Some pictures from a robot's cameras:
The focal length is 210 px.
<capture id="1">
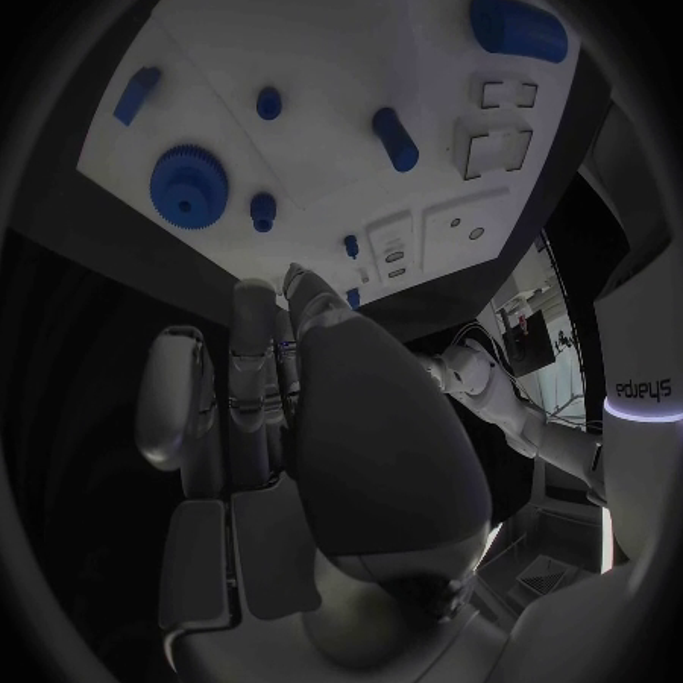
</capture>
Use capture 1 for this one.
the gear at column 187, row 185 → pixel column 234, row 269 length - 12 cm
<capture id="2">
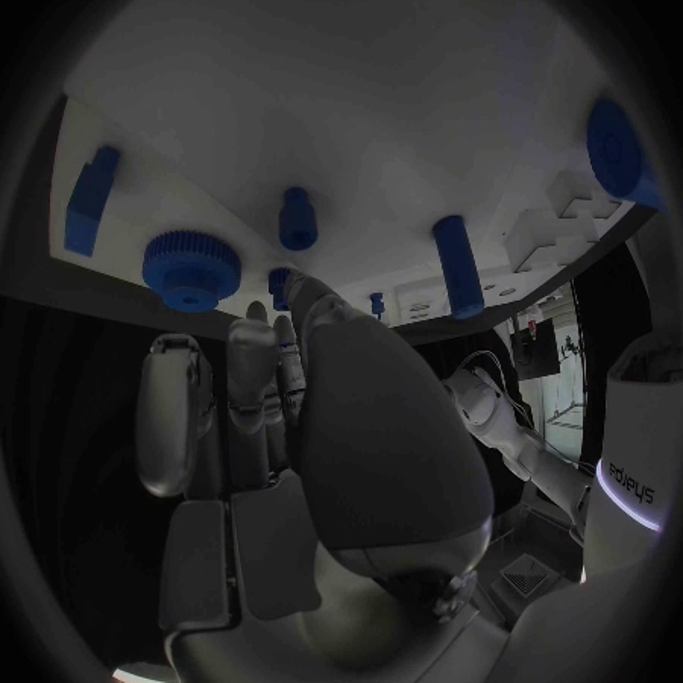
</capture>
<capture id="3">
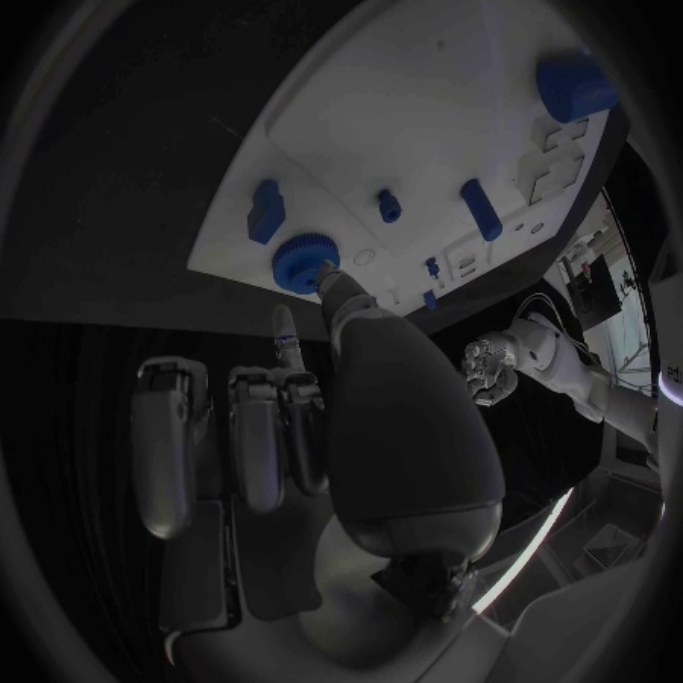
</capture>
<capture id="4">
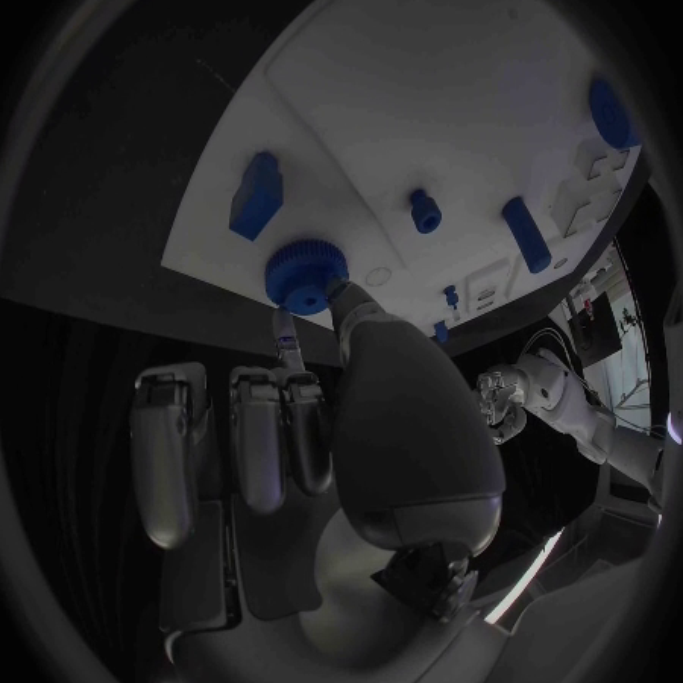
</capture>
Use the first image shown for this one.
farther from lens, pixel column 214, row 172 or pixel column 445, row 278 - pixel column 445, row 278
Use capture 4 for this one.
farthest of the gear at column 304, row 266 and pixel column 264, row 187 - the gear at column 304, row 266
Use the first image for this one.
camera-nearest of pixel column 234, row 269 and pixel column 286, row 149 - pixel column 286, row 149
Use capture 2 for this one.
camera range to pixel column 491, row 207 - 8 cm
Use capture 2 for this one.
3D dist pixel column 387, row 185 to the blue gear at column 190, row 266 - 10 cm
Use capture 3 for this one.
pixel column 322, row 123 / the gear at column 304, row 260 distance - 9 cm
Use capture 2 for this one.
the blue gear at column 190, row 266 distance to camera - 9 cm
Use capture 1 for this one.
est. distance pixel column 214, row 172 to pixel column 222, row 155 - 1 cm
